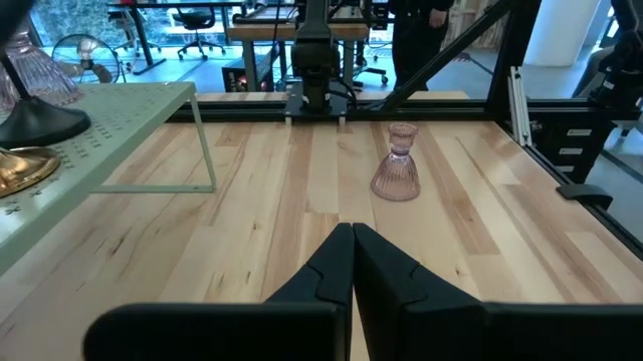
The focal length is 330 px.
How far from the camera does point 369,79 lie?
3394 mm

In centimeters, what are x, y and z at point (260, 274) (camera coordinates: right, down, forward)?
(-6.7, 9.6, 34.6)

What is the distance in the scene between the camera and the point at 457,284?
33.0 cm

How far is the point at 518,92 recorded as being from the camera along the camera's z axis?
1.977 ft

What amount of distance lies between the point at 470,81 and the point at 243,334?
371.3 cm

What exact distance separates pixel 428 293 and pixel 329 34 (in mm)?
600

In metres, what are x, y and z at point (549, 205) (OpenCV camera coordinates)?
(0.304, 0.029, 0.435)

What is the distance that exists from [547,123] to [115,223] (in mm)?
797

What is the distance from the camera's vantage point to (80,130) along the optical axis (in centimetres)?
28.1

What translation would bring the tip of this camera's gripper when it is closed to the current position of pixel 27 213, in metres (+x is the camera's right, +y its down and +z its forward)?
(-0.180, -0.002, 0.076)

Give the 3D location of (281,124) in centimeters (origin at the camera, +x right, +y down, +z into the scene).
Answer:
(-8.6, -12.2, 67.1)

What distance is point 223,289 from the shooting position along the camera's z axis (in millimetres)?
330

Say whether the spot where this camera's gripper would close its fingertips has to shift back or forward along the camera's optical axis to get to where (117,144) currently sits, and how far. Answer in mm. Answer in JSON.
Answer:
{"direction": "forward", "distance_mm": 148}

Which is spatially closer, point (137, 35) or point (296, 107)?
point (296, 107)

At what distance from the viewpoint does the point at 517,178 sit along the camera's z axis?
49.1 centimetres

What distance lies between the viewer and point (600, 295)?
315mm

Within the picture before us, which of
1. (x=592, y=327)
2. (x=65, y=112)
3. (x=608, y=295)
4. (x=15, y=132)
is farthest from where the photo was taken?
(x=608, y=295)

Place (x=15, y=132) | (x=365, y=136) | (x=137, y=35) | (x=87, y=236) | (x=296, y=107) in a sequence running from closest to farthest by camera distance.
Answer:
(x=15, y=132)
(x=87, y=236)
(x=365, y=136)
(x=296, y=107)
(x=137, y=35)

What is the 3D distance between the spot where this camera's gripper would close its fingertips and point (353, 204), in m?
0.336

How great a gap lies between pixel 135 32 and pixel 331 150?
4.571 meters

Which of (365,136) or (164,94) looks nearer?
(164,94)

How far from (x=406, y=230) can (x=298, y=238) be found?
0.132 m

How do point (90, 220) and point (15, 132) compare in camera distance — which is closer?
point (15, 132)

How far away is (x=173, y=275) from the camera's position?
346 millimetres

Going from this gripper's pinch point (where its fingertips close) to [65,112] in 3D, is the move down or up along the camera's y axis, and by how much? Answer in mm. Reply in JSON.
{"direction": "up", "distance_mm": 81}

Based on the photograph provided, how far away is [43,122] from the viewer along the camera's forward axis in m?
0.265

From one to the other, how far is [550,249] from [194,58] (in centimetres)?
482.7
